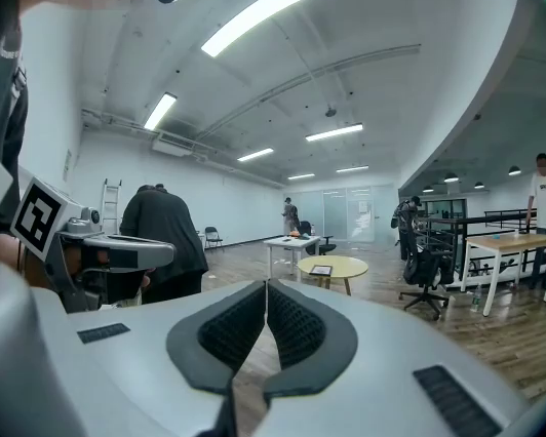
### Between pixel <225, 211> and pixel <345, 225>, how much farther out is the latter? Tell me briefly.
3.3 feet farther.

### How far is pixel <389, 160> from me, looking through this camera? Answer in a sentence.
The camera is 17.7 feet from pixel <389, 160>.

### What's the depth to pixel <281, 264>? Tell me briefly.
About 12.0 feet.

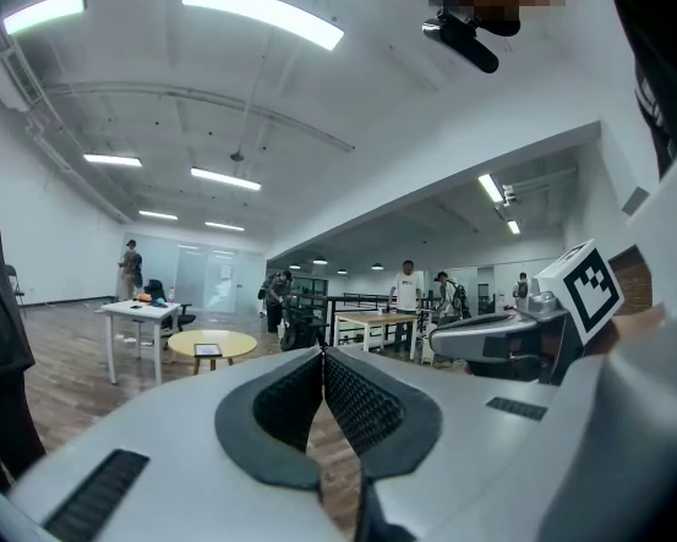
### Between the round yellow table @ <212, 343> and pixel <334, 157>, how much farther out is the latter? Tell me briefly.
7.2 feet farther.

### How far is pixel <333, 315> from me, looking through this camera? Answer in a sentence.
The camera is 10.6 feet from pixel <333, 315>.

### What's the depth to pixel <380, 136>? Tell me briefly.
About 7.2 feet.

